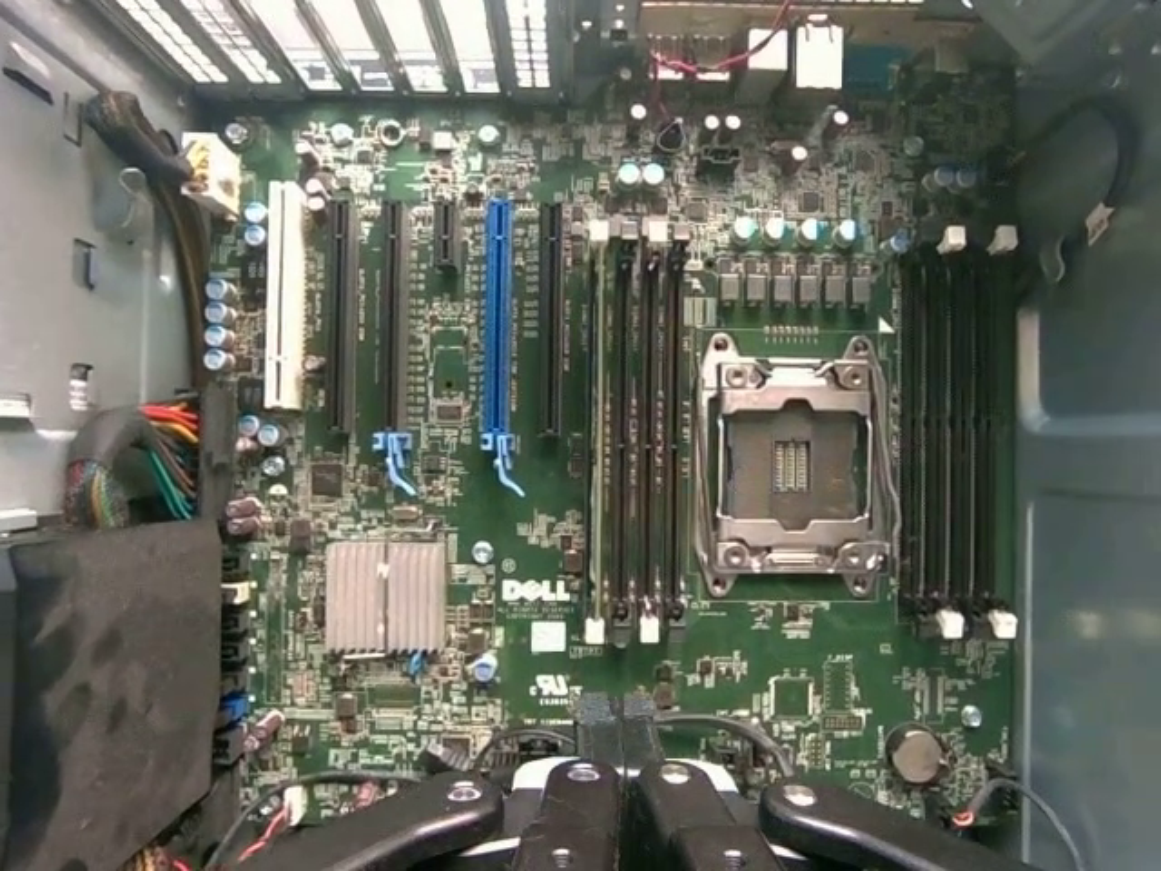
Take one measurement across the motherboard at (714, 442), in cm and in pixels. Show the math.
Real span ~ 30.2 cm
Endpoints: (239, 445), (1004, 441)
Apparent span = sqrt((1004 - 239)**2 + (445 - 441)**2) = 765 px
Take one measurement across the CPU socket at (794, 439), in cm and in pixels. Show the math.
Real span ~ 8.4 cm
Endpoints: (794, 358), (794, 572)
Apparent span = 572 - 358 = 214 px
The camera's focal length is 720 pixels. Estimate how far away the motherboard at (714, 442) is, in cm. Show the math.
Depth = focal length * real span / apparent span = 720 * 30.2 / 765 = 28.4 cm
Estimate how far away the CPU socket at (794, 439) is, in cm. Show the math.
Depth = focal length * real span / apparent span = 720 * 8.4 / 214 = 28.3 cm
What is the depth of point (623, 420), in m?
0.283
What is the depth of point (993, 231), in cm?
28.8
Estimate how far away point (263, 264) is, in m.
0.280
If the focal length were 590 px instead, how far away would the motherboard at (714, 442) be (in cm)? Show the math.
Depth = focal length * real span / apparent span = 590 * 30.2 / 765 = 23.3 cm
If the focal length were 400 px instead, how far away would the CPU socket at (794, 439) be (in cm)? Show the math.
Depth = focal length * real span / apparent span = 400 * 8.4 / 214 = 15.7 cm
